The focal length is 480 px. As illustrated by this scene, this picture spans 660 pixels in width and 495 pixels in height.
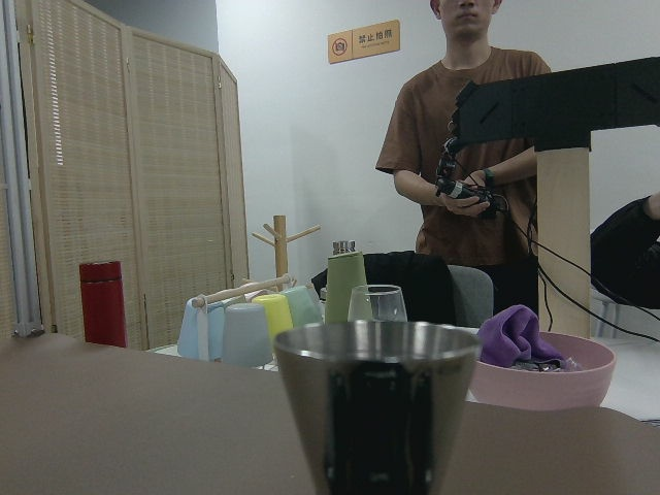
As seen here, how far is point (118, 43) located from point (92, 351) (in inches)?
49.06

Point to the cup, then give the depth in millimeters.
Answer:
(376, 403), 197 millimeters

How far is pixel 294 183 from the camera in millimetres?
2718

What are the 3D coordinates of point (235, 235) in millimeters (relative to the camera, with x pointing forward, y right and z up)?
(2083, -412, 64)

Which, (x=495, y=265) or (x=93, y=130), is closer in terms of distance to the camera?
(x=495, y=265)

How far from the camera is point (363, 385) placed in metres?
0.198

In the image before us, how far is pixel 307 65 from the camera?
264.3 cm

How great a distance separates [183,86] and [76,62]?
44.8 centimetres

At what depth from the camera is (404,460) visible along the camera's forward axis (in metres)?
0.200

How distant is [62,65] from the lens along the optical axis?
1.352 metres

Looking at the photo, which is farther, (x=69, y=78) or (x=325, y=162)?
(x=325, y=162)

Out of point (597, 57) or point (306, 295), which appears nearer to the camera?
point (306, 295)

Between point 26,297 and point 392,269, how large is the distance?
33.22 inches

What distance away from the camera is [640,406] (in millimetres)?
670

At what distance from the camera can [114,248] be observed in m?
1.546

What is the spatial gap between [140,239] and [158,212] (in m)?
0.122

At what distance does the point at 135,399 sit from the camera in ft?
1.660

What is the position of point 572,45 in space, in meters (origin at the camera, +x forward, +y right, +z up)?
(2.066, 1.047, 0.884)
